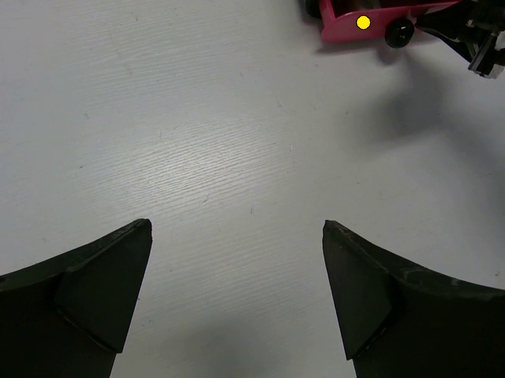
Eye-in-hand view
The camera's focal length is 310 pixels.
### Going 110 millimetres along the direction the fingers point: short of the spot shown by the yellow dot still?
yep

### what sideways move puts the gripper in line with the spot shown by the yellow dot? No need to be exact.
right: 128 millimetres

